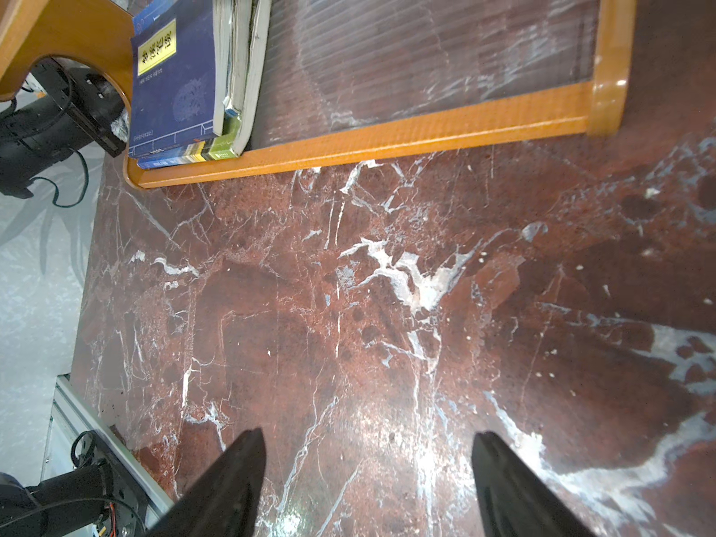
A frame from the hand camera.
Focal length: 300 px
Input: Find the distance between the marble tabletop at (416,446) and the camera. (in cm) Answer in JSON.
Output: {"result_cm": 18.3}
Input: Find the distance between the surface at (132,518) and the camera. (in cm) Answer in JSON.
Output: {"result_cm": 35.3}
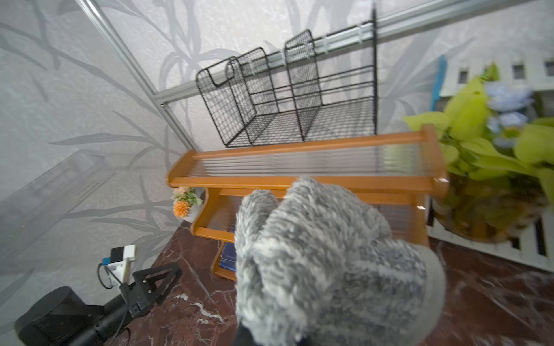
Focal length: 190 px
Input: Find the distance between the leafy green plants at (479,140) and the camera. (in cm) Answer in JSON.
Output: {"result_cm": 27.7}
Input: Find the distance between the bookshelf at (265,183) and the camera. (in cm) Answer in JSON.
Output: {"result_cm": 33.0}
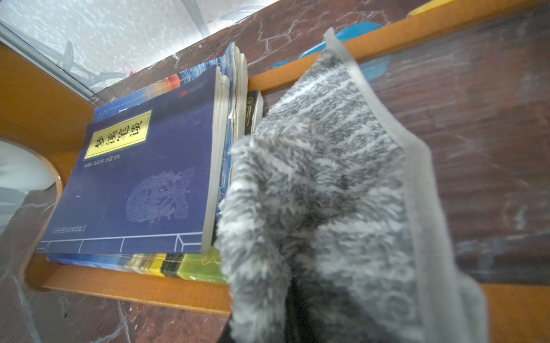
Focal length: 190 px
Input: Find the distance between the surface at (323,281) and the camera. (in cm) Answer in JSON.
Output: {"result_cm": 8.5}
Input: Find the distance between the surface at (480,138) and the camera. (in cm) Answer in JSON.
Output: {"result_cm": 11.0}
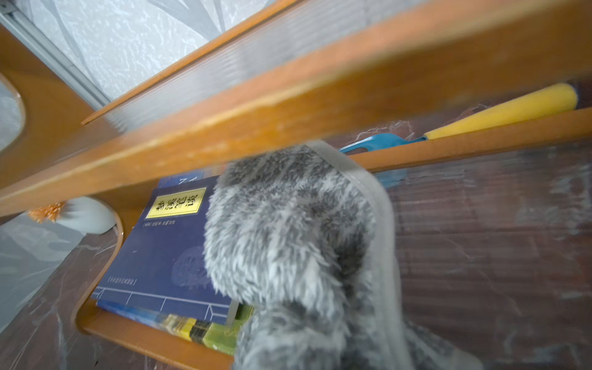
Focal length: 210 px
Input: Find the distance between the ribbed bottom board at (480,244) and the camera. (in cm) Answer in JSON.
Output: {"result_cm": 14.1}
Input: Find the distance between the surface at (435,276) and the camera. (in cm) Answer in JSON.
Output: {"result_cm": 14.0}
